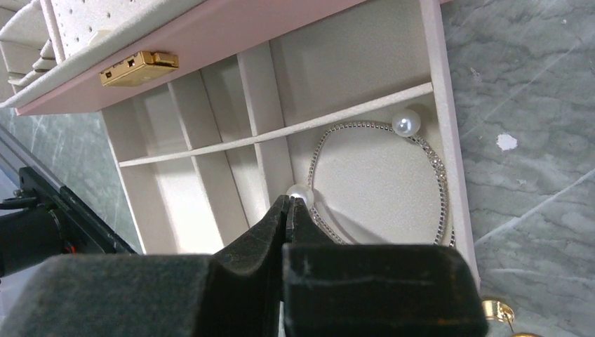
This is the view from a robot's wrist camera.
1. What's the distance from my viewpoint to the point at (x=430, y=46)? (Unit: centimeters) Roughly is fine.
Close to 11 cm.
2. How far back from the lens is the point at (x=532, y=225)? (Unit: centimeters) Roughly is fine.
I'd estimate 12 cm.
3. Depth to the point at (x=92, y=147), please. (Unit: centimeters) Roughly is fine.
I'd say 30 cm.
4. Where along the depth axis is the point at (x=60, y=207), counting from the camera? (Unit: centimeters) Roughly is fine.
I'd estimate 34 cm.
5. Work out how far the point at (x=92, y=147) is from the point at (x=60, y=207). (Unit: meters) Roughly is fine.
That's roughly 0.11 m.
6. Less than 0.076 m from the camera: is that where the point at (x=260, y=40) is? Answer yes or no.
no
